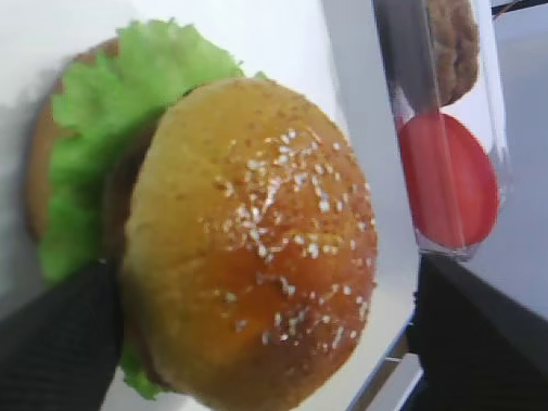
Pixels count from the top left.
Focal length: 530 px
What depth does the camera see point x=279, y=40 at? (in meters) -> ~0.248 meters
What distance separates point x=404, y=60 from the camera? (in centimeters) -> ~29.0 centimeters
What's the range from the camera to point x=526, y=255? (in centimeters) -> ~161.3 centimeters
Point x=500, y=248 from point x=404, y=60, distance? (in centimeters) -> ~151.8 centimeters
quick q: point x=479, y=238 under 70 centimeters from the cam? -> Yep
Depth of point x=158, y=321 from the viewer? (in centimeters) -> ~11.6 centimeters
